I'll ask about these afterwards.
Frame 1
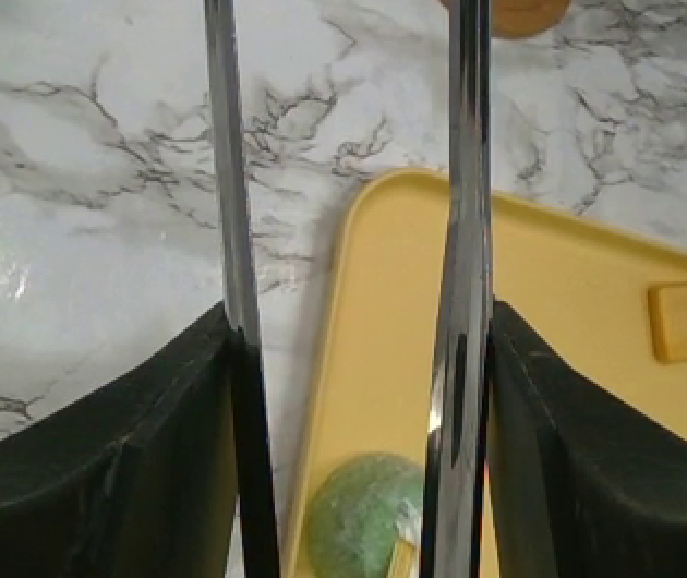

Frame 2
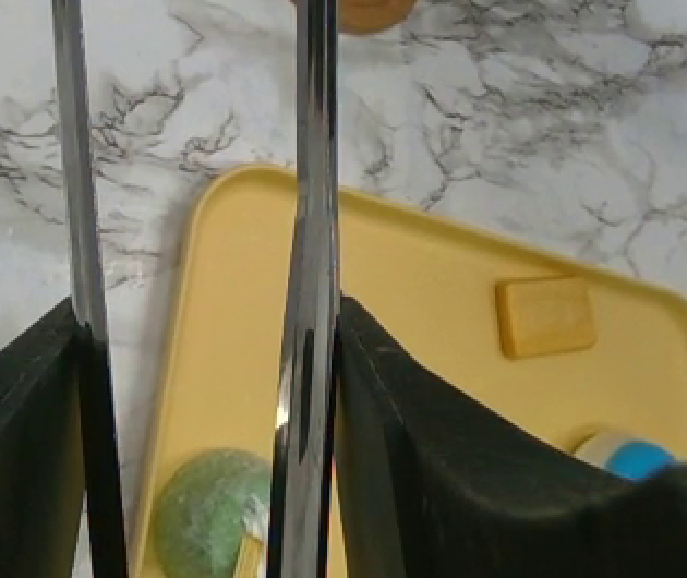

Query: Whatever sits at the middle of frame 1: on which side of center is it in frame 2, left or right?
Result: left
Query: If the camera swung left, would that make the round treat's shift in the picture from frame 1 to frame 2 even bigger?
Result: no
